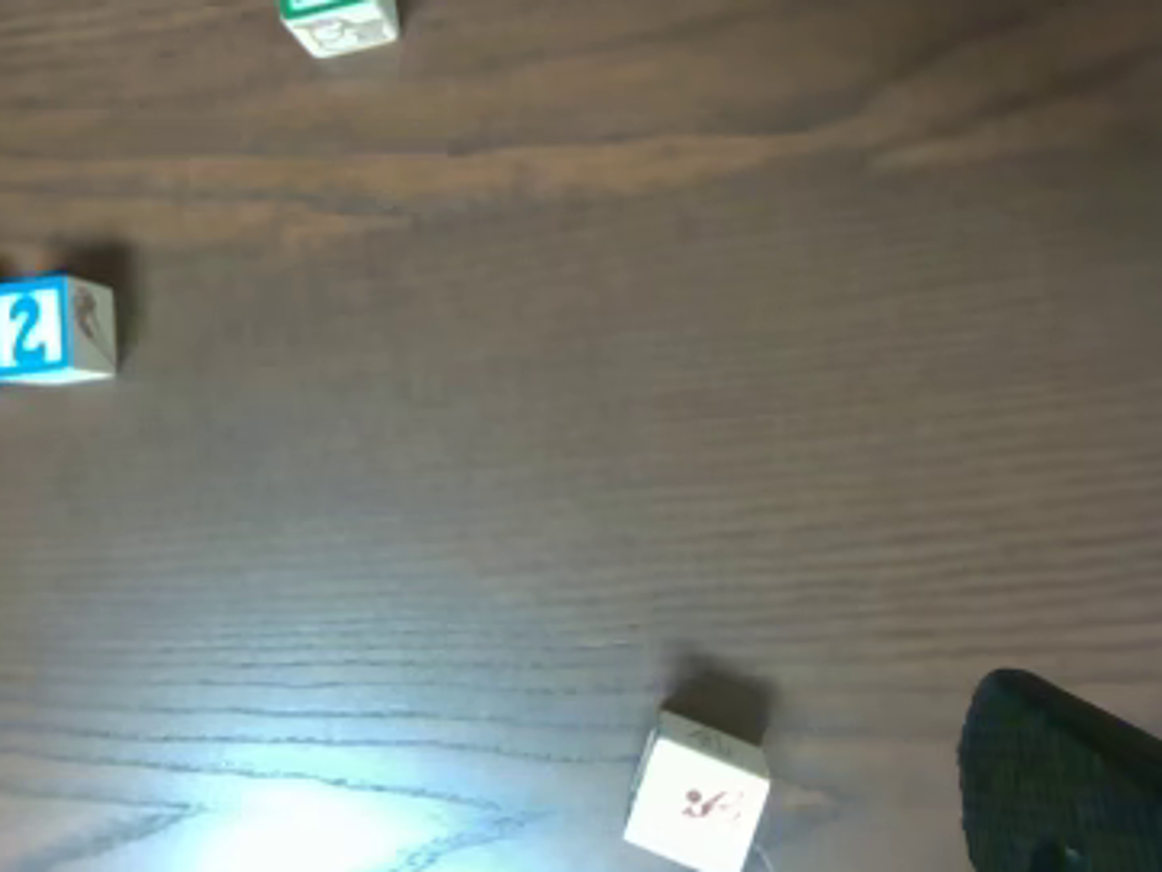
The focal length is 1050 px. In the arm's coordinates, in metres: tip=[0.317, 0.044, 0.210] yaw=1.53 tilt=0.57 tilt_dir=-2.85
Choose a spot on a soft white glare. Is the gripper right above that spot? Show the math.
Soft white glare: pixel (288, 847)
Where the gripper would land: (592, 570)
Gap right in the picture: about -0.094 m
Gap up in the picture: about -0.089 m
Picture right, in the arm's axes = (cos(yaw), sin(yaw)) = (cos(1.53), sin(1.53)) = (0.041, 0.999)
Picture up, in the arm's axes = (-sin(yaw), cos(yaw)) = (-0.999, 0.041)
Move = gap right * picture right + gap up * picture up = -0.094 * (0.041, 0.999) + (-0.089) * (-0.999, 0.041) = (0.085, -0.098) m
New position = tip + move = (0.317, 0.044) + (0.085, -0.098) = (0.402, -0.054) m
Length of the move = sqrt(0.085^2 + (-0.098)^2) = 0.130 m
Lined up (within 0.02 m)? 0.130 >= 0.02, so no
